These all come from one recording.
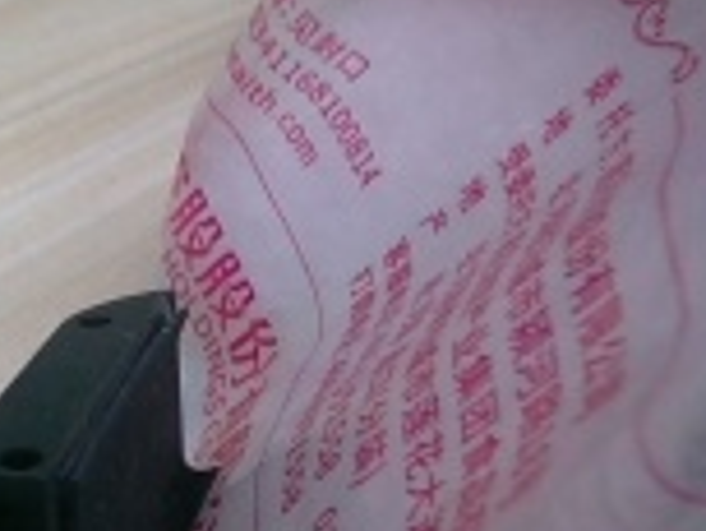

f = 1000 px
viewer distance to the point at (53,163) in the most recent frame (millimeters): 183
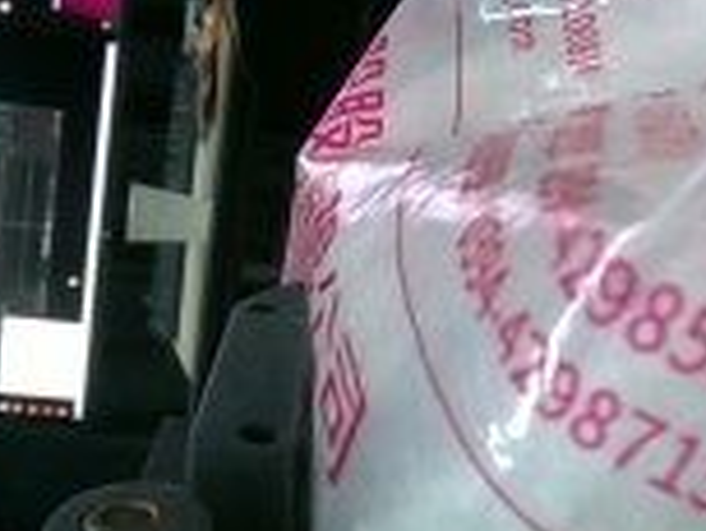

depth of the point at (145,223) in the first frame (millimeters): 178
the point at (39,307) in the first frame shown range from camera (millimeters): 161
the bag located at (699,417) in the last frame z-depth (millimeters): 62
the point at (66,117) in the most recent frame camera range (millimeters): 1602
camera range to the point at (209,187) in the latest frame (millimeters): 1214
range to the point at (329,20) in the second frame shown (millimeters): 1146
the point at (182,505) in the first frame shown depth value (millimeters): 91
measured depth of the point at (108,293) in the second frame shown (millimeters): 1643
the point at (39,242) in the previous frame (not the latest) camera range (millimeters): 170
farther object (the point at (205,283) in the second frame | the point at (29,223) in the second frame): point at (29,223) in the second frame
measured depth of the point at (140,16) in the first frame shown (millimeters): 220
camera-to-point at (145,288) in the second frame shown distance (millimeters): 1669
